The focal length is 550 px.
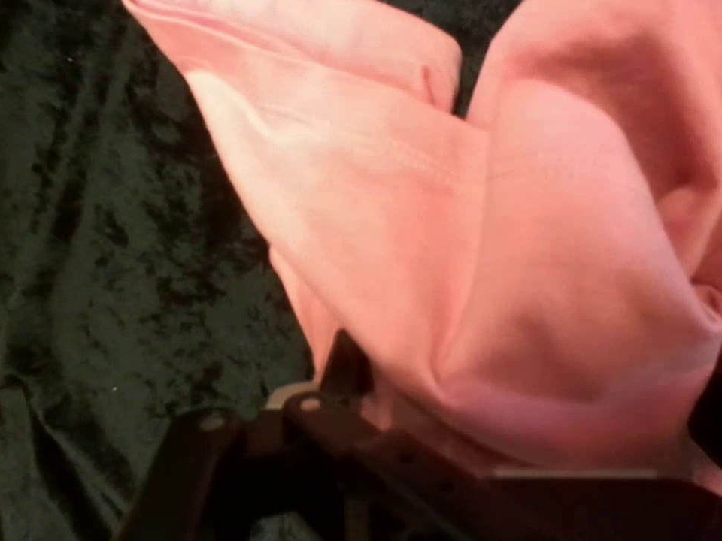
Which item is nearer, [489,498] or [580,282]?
[489,498]

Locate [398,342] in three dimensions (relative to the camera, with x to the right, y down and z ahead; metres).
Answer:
(0.009, 0.017, 0.128)

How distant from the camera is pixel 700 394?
0.407 ft

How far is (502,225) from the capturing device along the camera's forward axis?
0.122 metres

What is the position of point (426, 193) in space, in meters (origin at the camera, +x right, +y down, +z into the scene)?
(0.017, -0.020, 0.139)

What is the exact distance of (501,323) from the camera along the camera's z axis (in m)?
0.119

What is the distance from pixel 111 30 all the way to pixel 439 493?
184 millimetres

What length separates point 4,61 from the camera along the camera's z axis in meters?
0.208

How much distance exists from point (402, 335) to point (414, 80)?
7.2cm

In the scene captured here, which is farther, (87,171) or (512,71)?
(87,171)

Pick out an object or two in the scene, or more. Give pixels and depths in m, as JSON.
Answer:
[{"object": "pink cloth", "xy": [374, 210], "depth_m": 0.140}, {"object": "black cover", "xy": [89, 224], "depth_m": 0.207}]

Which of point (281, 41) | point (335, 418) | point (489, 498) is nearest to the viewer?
point (489, 498)

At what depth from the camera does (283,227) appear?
0.468 feet

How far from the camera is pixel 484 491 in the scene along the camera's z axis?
8.1cm

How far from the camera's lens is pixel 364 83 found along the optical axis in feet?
0.493

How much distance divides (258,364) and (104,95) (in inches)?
4.19

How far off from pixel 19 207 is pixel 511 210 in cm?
18.5

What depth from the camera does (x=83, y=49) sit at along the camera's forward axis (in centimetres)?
19.7
